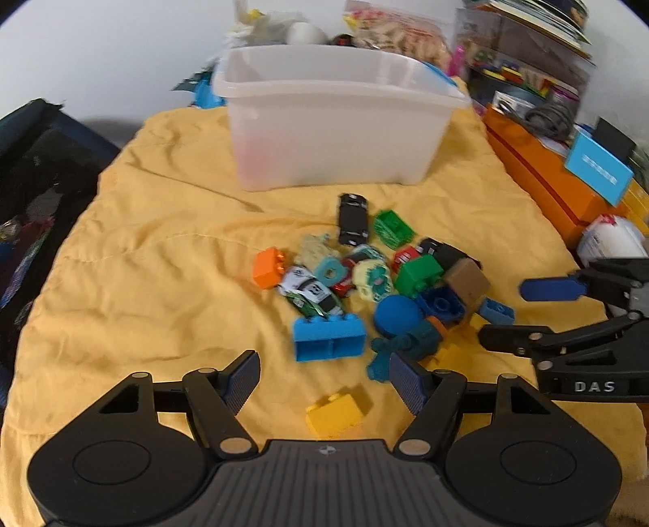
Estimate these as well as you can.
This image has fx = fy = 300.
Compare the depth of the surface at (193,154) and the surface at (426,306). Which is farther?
the surface at (193,154)
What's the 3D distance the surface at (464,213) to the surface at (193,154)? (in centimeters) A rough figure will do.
35 cm
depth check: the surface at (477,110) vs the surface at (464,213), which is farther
the surface at (477,110)
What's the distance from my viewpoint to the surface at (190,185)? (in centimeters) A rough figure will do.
30 cm
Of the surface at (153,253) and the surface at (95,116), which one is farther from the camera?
the surface at (95,116)
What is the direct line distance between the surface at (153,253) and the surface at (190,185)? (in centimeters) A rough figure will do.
9 cm
